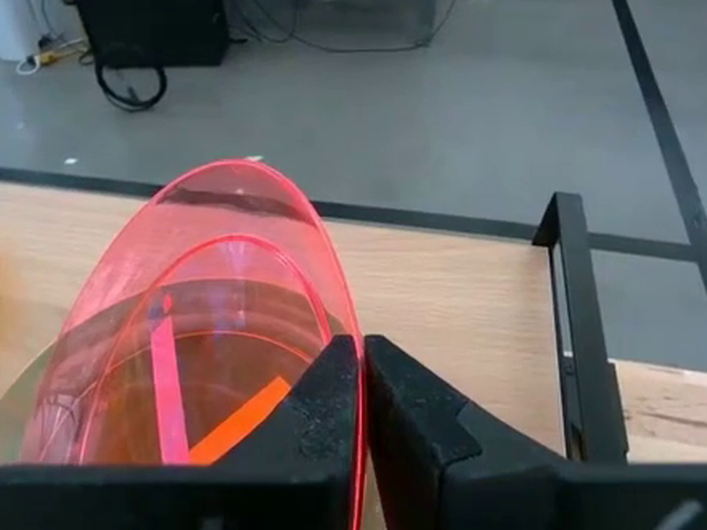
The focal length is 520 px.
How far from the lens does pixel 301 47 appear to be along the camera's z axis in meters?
2.445

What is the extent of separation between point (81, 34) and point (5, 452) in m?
3.010

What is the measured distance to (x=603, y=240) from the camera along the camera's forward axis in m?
1.701

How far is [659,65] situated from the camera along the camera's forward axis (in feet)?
7.915

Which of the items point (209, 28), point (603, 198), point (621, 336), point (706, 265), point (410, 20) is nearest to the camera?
point (621, 336)

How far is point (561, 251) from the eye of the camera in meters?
0.224

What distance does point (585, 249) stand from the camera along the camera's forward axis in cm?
22.3

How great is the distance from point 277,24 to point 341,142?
102.3 centimetres

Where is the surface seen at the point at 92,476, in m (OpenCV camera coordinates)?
(-0.017, 0.014, 0.033)

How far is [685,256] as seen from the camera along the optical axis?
5.481 ft

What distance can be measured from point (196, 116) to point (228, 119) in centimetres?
14.3

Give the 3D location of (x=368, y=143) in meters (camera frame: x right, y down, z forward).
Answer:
(0.052, -0.454, 1.961)

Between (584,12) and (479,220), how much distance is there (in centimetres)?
172.3

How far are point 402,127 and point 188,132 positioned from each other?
2.752 ft

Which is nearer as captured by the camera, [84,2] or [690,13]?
[84,2]

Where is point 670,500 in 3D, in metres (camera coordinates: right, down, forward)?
(0.022, 0.016, 0.037)

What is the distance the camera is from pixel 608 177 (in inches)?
73.91

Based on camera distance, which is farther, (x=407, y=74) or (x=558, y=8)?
(x=558, y=8)

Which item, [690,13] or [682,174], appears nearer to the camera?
[682,174]

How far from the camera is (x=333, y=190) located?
1.785 m

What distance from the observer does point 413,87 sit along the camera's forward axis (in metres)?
2.227

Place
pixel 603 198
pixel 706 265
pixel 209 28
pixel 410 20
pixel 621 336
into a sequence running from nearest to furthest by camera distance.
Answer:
pixel 621 336 < pixel 706 265 < pixel 603 198 < pixel 209 28 < pixel 410 20

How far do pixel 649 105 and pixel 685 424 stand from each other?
2183 millimetres
